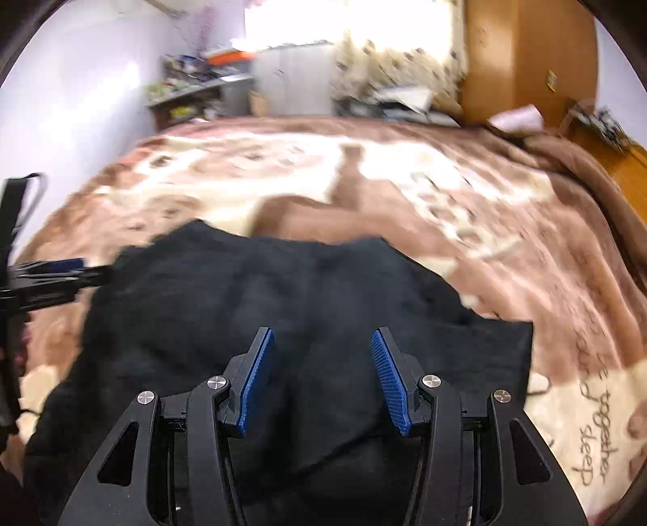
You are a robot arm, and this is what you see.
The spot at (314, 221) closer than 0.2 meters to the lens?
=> No
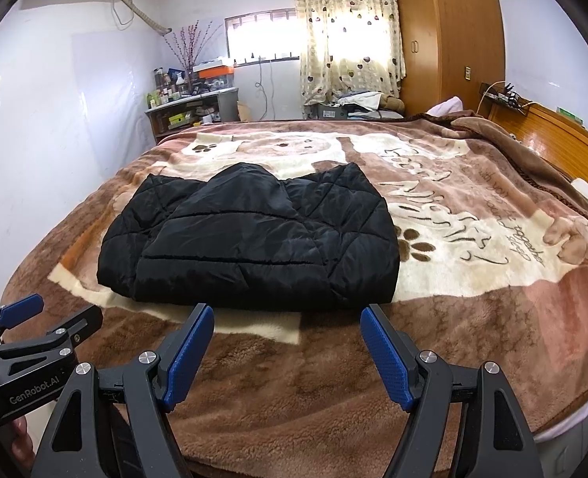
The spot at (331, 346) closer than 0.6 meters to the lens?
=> Yes
